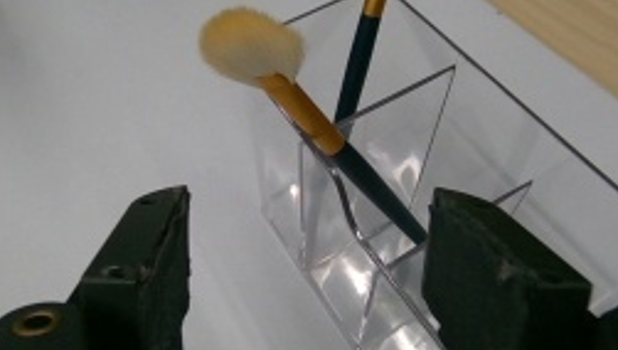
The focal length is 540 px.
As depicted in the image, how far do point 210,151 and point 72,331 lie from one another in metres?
0.223

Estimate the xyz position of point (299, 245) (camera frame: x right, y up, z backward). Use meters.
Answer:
(-0.005, -0.030, -0.229)

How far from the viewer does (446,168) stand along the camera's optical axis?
0.686ft

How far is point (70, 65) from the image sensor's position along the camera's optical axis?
320mm

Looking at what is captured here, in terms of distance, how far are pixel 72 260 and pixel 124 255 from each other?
7.70 inches

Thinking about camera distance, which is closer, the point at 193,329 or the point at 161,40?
the point at 193,329

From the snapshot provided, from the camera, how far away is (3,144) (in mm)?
286

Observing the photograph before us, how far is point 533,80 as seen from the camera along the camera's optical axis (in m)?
0.313

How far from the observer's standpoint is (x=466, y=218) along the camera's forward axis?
9.4cm

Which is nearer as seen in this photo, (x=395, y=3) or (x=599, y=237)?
(x=599, y=237)

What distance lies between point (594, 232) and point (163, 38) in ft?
0.870

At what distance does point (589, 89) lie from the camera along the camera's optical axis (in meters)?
0.308

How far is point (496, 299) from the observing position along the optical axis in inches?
3.22

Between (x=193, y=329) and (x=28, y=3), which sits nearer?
(x=193, y=329)

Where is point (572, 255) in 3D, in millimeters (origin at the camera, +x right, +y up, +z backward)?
(79, -24, -169)

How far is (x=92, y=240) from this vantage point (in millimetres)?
251

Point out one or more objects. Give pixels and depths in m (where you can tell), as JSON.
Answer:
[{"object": "clear organizer", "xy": [597, 225]}, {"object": "brush", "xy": [313, 119], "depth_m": 0.151}]

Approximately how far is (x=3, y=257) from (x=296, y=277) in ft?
0.469
